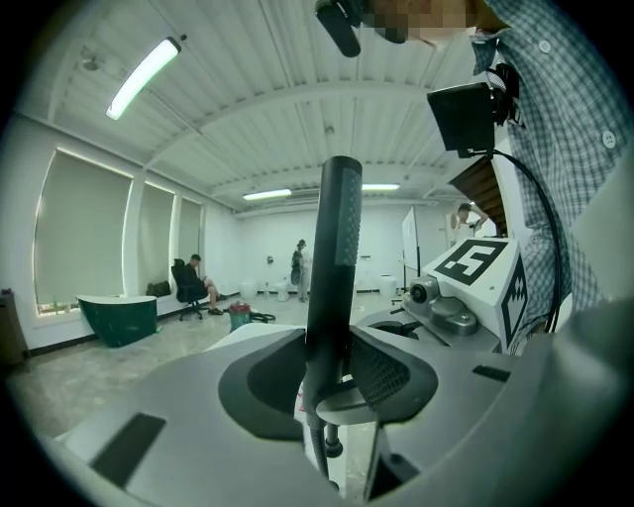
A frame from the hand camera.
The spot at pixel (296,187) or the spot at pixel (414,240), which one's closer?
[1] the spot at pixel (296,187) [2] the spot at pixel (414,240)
2
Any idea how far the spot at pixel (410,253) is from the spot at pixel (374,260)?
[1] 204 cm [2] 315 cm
1
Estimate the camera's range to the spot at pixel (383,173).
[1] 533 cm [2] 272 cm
2
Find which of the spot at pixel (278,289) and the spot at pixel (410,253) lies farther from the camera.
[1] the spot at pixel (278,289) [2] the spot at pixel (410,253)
1
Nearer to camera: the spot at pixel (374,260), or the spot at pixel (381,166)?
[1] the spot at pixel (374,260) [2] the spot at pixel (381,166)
2
